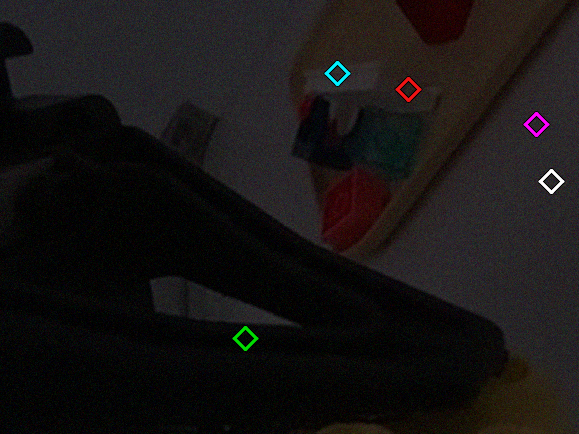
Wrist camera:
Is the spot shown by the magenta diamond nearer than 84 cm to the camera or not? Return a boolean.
true
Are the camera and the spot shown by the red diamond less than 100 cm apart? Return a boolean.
true
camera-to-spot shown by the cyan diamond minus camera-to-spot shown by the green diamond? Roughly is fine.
39 cm
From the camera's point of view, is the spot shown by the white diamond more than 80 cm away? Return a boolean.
false
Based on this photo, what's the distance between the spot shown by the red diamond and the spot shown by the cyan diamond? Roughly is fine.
5 cm
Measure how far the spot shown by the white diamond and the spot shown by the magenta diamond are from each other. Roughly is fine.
4 cm
